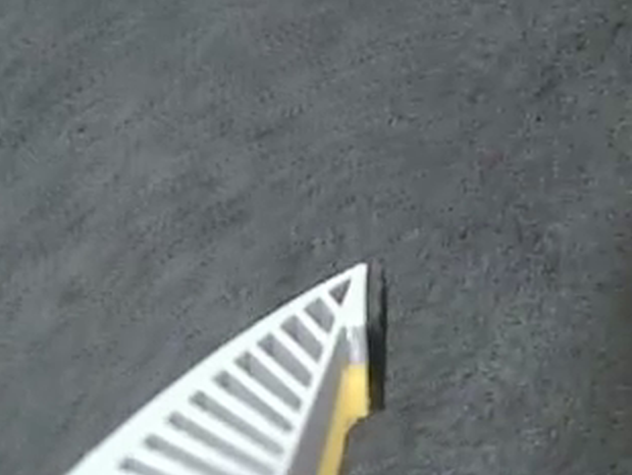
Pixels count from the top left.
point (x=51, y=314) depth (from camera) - 22.0 cm.
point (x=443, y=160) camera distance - 19.6 cm.
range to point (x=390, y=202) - 19.9 cm.
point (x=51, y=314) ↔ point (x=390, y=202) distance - 8.1 cm.
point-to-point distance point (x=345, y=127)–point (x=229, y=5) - 3.8 cm.
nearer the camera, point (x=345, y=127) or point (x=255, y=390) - Point (x=255, y=390).
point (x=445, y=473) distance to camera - 20.1 cm.
